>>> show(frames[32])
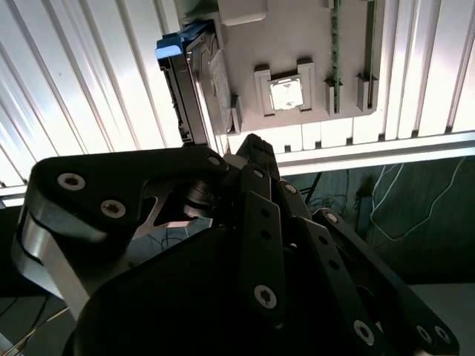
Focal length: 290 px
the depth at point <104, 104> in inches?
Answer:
roughly 14.6 inches
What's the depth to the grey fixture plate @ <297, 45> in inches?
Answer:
roughly 12.4 inches
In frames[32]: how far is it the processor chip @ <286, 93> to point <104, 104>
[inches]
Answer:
roughly 8.9 inches
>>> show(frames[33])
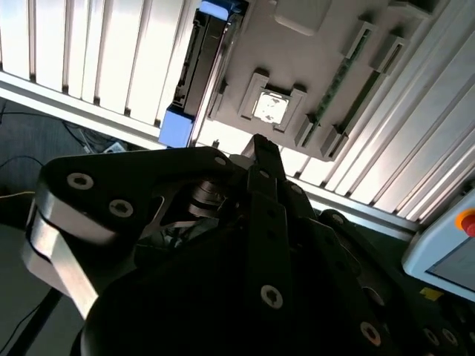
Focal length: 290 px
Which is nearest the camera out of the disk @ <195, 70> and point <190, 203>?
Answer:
point <190, 203>
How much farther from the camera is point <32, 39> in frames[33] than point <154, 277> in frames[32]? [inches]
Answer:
10.5 inches
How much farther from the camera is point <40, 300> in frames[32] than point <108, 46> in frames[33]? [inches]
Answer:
68.3 inches
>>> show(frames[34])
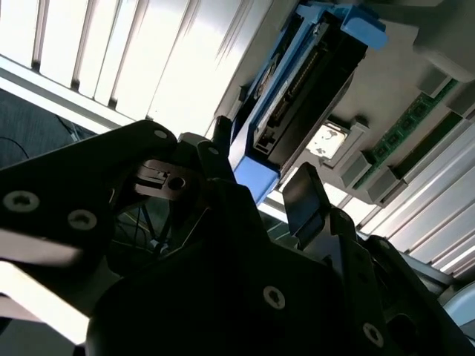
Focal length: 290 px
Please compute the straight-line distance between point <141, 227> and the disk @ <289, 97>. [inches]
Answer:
roughly 59.5 inches
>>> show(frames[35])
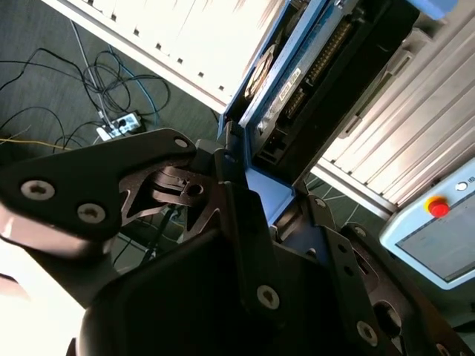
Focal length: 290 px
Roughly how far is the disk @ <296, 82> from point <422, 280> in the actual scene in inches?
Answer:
roughly 83.0 inches
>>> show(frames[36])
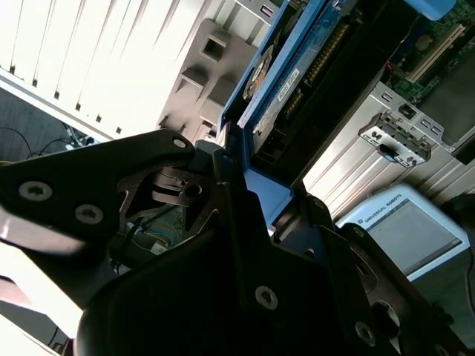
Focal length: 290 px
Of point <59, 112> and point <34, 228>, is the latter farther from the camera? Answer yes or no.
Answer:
no
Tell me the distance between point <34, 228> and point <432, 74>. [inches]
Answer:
roughly 20.2 inches
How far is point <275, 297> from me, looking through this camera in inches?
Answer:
roughly 2.8 inches
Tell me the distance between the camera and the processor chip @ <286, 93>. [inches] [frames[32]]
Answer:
roughly 13.1 inches
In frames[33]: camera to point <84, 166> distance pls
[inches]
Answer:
roughly 3.2 inches
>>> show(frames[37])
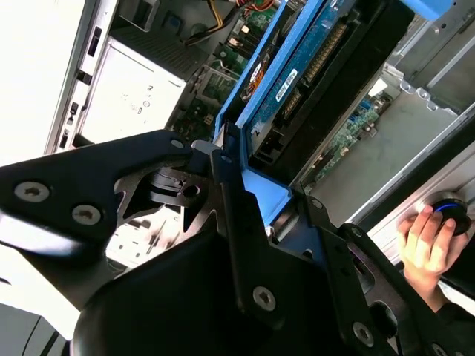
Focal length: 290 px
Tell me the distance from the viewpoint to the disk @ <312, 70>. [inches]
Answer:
roughly 5.0 inches
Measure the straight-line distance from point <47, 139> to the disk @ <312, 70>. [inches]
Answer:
roughly 11.6 inches
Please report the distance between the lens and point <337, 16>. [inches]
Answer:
roughly 4.6 inches
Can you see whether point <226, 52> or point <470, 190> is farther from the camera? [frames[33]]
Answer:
point <470, 190>
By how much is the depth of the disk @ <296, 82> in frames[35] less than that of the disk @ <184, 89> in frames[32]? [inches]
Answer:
2.8 inches
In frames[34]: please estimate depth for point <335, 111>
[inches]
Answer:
roughly 11.0 inches
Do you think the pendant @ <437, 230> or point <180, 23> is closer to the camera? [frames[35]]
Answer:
point <180, 23>
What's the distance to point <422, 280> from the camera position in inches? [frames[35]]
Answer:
roughly 70.0 inches
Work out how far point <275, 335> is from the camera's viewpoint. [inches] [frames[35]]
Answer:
roughly 2.5 inches
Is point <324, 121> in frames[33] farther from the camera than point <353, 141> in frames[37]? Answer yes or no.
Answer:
no
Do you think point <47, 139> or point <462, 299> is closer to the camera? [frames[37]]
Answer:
point <47, 139>
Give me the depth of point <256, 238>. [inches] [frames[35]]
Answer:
roughly 3.2 inches
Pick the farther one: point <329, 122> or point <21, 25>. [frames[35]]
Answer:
point <21, 25>
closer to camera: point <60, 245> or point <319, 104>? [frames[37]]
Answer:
point <60, 245>
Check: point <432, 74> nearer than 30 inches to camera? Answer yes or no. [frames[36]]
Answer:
yes
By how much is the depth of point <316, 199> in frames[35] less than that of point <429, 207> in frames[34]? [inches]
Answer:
8.3 inches
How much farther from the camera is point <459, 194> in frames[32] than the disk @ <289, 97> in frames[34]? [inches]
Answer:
50.8 inches
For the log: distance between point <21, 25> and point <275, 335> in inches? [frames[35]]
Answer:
roughly 67.7 inches
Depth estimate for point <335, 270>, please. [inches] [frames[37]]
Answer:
roughly 3.4 inches
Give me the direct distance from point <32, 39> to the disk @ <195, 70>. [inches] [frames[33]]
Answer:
roughly 10.6 inches
